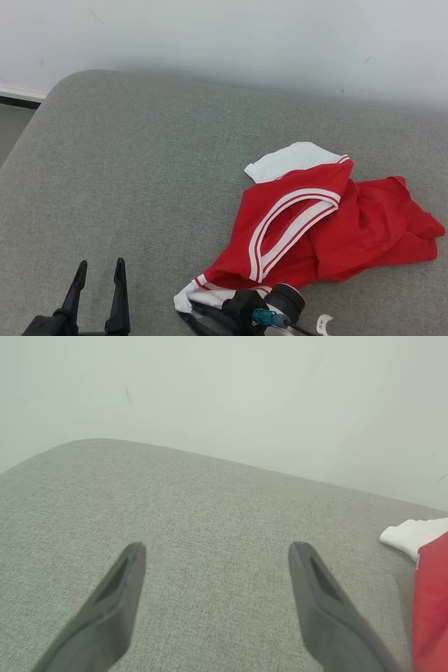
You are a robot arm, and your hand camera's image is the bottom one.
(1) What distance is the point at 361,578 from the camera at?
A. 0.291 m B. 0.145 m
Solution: A. 0.291 m
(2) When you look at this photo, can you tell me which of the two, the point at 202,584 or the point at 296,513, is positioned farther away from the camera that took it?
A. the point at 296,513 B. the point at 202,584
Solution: A. the point at 296,513
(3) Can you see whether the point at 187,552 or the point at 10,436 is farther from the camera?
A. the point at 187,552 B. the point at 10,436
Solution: B. the point at 10,436
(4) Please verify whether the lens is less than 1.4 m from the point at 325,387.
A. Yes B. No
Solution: A. Yes
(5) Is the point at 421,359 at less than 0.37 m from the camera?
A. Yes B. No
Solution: B. No
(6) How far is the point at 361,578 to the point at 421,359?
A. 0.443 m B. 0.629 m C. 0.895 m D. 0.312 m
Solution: A. 0.443 m
